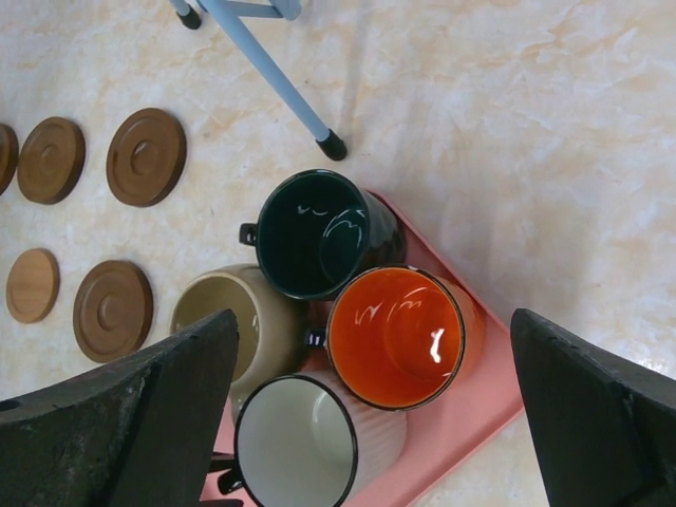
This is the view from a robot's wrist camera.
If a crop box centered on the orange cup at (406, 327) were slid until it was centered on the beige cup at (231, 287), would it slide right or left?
left
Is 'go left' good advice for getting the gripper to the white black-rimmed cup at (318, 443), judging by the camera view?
yes
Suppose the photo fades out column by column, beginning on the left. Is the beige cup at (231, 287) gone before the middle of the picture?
yes
